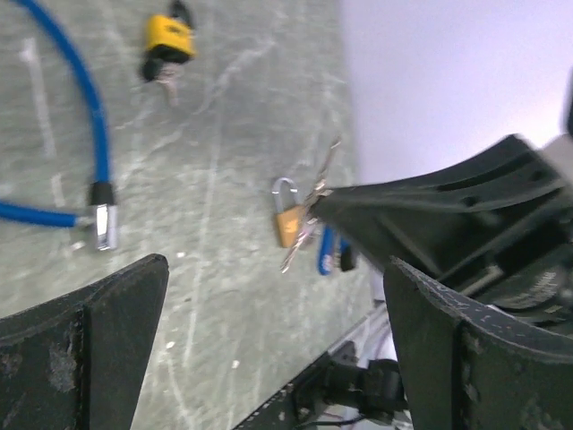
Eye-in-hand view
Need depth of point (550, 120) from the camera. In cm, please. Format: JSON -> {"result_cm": 65.9}
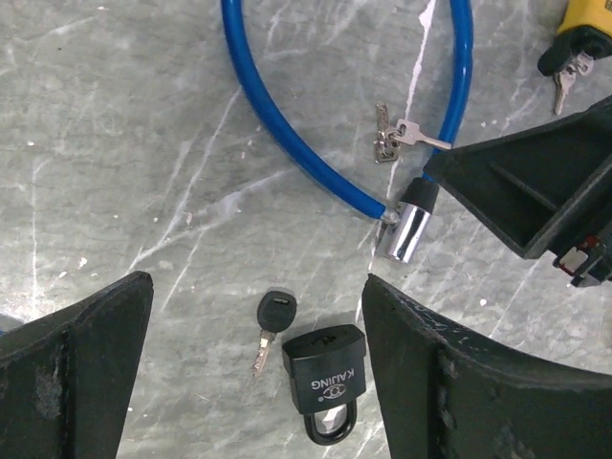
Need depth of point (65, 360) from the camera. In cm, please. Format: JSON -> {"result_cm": 8.3}
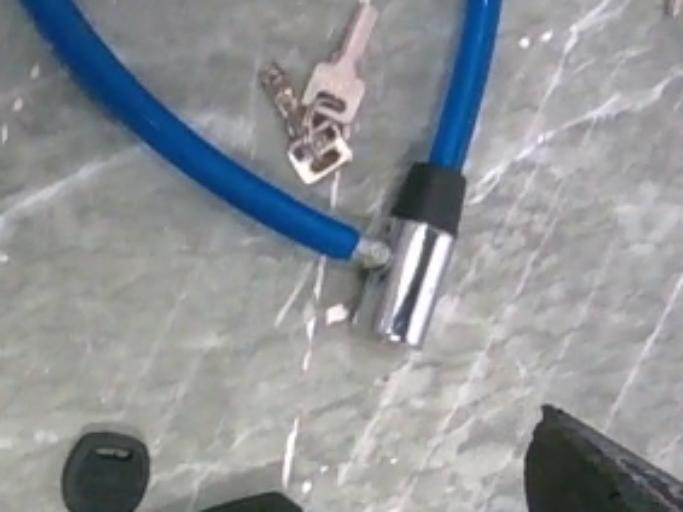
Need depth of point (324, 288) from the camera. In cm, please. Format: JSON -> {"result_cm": 35.3}
